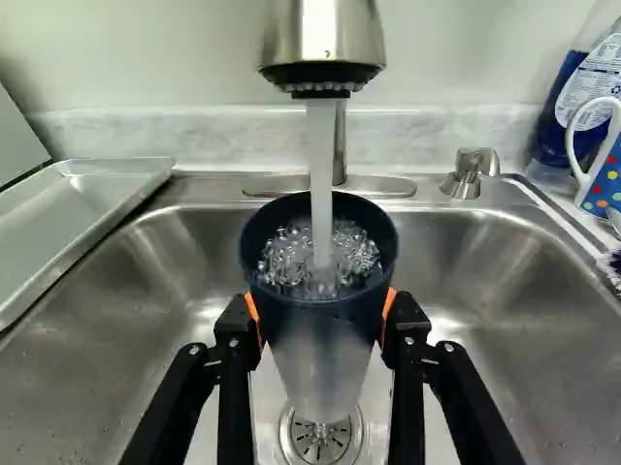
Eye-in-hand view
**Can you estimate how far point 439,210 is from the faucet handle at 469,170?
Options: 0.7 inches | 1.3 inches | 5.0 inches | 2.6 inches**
2.6 inches

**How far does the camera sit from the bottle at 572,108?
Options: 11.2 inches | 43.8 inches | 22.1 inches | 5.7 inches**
11.2 inches

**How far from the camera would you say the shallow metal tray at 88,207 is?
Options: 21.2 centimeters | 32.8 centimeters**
32.8 centimeters

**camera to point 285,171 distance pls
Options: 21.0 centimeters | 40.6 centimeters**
40.6 centimeters

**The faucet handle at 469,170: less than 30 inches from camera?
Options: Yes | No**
Yes

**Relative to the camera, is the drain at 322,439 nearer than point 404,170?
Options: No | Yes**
Yes

